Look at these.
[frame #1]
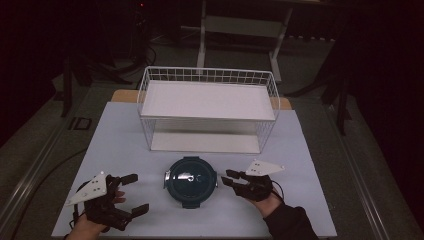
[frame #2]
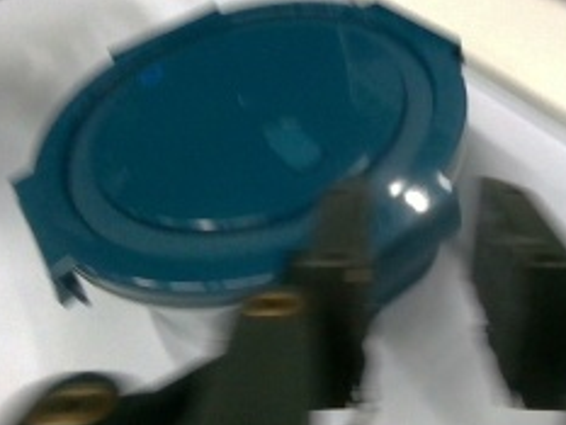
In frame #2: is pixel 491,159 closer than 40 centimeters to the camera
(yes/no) yes
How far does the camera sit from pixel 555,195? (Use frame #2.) 20.9 centimeters
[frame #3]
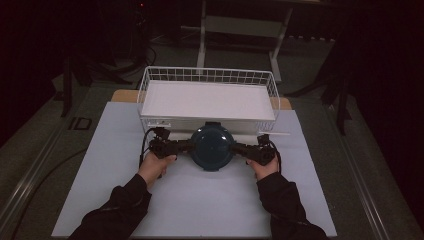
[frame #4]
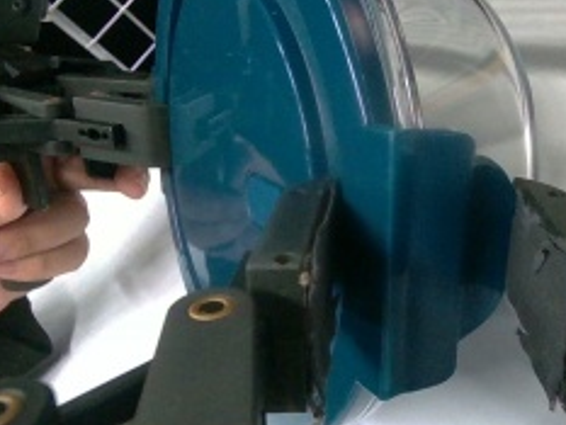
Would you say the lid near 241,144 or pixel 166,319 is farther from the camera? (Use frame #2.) pixel 166,319
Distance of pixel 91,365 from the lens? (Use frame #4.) 31.5 centimeters
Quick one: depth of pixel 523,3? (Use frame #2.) 28.4 centimeters
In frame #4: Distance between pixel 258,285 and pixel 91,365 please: 27.6 centimeters
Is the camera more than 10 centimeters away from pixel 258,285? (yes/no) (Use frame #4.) no
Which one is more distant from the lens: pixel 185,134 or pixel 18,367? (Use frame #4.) pixel 18,367
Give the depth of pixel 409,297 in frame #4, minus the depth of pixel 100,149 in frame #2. -9.9 centimeters
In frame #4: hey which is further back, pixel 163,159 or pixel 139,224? pixel 139,224
